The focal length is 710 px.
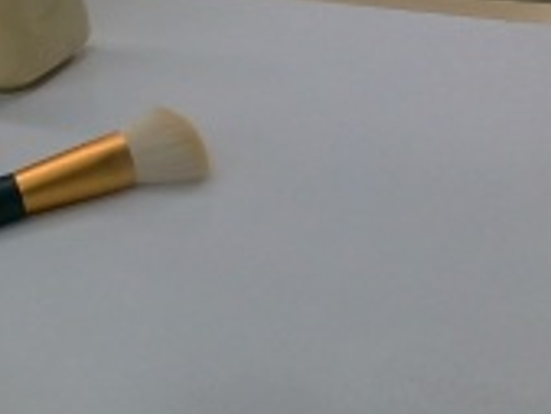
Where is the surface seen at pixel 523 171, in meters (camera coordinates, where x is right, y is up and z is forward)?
(0.094, 0.014, 0.296)

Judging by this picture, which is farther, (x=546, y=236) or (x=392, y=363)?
(x=546, y=236)

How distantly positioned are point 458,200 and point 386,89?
3.83 inches

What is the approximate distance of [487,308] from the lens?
0.754 ft

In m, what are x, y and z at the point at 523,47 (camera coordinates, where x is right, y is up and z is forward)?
(0.128, 0.084, 0.398)

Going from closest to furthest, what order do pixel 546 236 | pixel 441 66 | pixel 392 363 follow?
pixel 392 363 < pixel 546 236 < pixel 441 66

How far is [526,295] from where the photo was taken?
23.6cm

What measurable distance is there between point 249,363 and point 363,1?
378 mm

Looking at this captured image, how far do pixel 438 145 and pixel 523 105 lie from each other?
0.183 ft

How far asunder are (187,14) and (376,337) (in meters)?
0.30

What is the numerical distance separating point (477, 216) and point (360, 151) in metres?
0.06

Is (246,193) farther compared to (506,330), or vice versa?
(246,193)

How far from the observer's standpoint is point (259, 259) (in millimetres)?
247

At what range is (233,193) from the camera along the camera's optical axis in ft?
0.92

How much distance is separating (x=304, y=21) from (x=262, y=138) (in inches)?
5.75

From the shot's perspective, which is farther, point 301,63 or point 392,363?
point 301,63

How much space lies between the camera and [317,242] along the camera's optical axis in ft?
0.84

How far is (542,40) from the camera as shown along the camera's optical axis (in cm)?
40.6

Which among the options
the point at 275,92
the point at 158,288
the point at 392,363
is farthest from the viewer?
the point at 275,92

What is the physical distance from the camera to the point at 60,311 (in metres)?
0.22

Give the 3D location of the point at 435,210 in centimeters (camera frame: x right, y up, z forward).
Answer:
(5.7, -0.1, 27.3)

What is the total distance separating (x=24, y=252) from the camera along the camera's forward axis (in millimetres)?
247

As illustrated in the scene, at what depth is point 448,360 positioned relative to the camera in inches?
8.32
